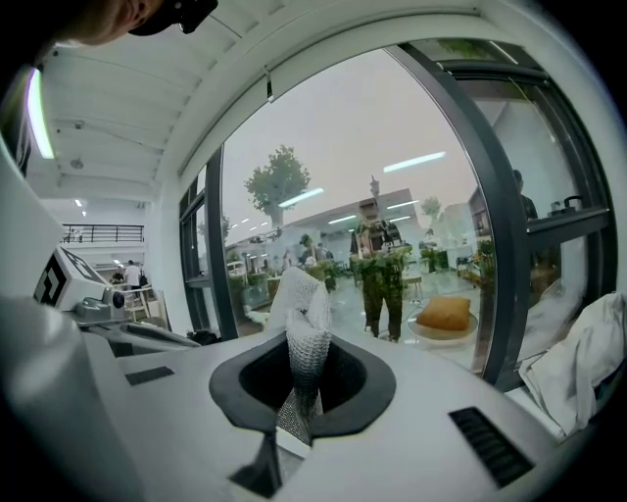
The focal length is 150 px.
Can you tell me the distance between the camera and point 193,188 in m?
1.257

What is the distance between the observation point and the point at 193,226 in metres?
1.315

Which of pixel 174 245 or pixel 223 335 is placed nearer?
pixel 223 335

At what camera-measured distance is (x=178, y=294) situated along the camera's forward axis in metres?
1.394

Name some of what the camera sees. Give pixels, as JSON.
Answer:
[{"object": "cloth", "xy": [302, 329]}]

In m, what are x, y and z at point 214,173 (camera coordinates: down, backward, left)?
(-0.704, -1.108, 0.887)

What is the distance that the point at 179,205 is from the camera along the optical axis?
4.845 feet

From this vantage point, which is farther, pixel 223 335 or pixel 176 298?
pixel 176 298

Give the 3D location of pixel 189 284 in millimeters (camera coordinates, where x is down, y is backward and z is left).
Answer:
(395, -1395, 1408)

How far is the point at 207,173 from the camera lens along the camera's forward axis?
106.5cm

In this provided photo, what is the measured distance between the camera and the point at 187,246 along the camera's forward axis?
56.41 inches

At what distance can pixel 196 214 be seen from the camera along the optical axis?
1282 millimetres

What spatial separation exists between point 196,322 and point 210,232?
4.206 ft

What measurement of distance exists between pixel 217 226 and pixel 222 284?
473 mm

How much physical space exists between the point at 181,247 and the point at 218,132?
4.485 ft

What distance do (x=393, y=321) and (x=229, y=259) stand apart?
122.9 cm

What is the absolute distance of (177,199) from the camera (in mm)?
1477
